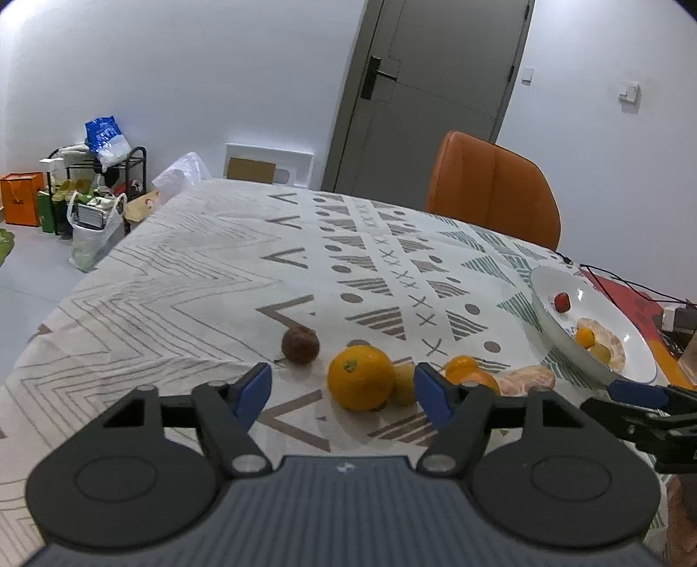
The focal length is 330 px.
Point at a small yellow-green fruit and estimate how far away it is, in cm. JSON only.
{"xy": [404, 385], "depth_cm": 18.6}
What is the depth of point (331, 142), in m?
1.515
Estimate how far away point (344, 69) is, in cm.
130.2
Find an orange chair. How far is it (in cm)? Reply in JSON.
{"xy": [492, 192], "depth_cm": 78.7}
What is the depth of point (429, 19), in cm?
115.4
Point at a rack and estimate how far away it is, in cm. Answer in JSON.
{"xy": [137, 159], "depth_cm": 135.3}
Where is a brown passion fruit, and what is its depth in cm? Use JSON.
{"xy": [299, 345], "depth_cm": 19.5}
